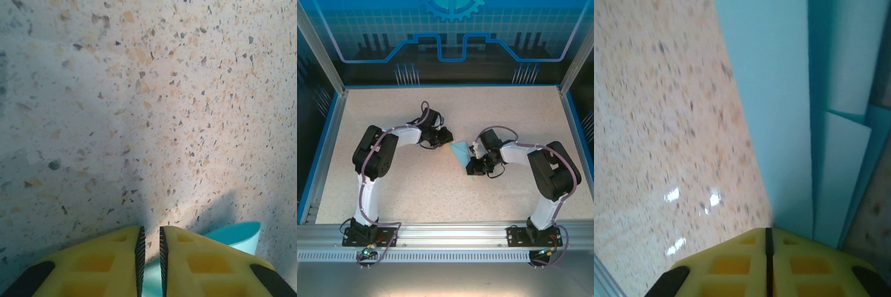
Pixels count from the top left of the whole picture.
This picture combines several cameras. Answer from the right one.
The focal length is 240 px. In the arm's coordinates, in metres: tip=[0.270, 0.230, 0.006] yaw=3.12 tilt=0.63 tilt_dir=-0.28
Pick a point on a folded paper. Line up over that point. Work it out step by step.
Folded paper: at (778, 123)
Going straight down, the gripper lands at: (773, 238)
Gap right in the image ≈ 0.003 m
Gap up in the image ≈ 0.045 m
Image right, in the arm's axes = (cos(yaw), sin(yaw)) = (cos(3.12), sin(3.12)) = (-1.000, 0.022)
Image up, in the arm's axes = (-sin(yaw), cos(yaw)) = (-0.022, -1.000)
Move = gap right × image right + gap up × image up = 0.003 × (-1.000, 0.022) + 0.045 × (-0.022, -1.000) = (-0.004, -0.045) m
New position = tip + move = (0.270, 0.230) + (-0.004, -0.045) = (0.266, 0.185) m
Distance to move = √((-0.004)² + (-0.045)²) = 0.045 m
Lined up before moving (within 0.02 m)? 0.045 ≥ 0.02, so no
